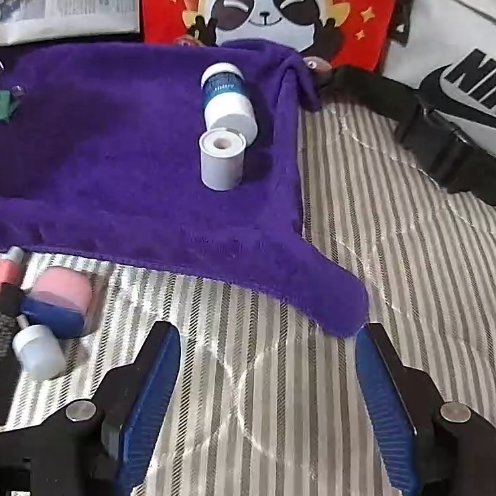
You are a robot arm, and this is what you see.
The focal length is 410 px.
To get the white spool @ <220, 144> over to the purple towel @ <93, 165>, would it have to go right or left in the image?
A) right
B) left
B)
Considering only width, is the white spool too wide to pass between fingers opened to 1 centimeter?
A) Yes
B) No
A)
